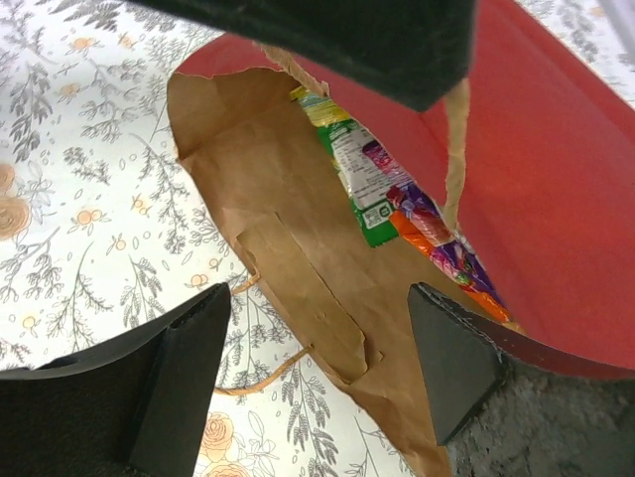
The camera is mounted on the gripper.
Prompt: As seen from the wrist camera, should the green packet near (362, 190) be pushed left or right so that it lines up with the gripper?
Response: Left

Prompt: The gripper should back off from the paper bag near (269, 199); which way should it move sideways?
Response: Right

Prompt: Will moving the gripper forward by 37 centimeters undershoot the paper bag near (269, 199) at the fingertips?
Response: No

